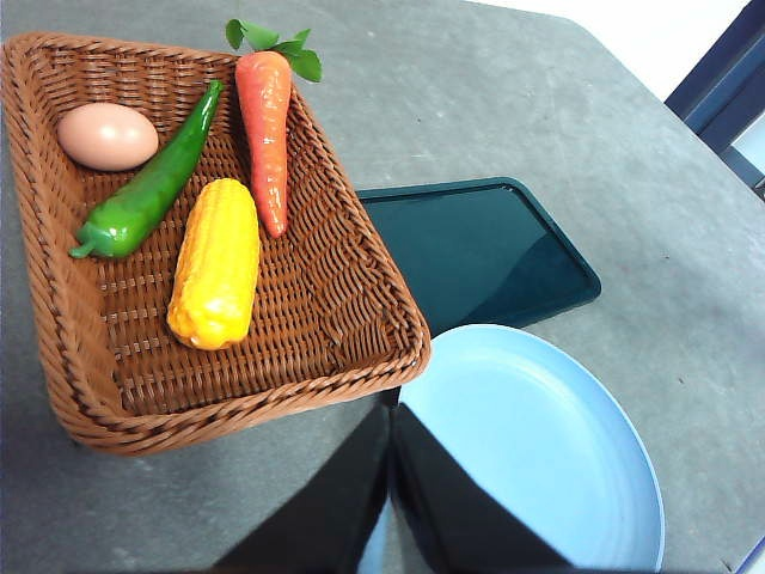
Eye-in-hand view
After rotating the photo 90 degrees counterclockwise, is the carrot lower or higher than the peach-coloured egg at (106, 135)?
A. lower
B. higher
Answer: B.
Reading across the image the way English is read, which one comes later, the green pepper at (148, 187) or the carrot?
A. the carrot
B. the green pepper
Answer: A.
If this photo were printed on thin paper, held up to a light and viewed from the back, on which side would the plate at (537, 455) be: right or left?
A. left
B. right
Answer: A.
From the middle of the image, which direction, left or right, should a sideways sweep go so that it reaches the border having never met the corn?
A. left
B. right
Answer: B.
